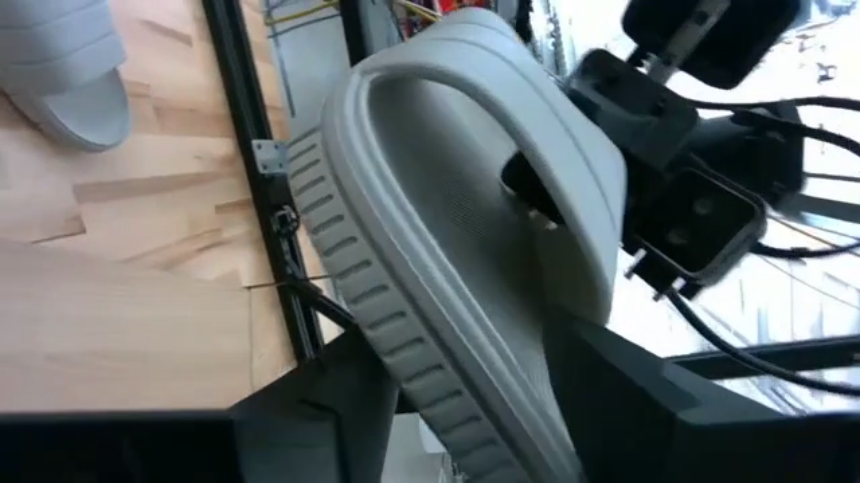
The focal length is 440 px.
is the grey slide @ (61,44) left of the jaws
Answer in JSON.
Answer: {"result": true}
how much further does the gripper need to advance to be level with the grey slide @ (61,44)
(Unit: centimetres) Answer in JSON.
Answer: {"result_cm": 25.3}
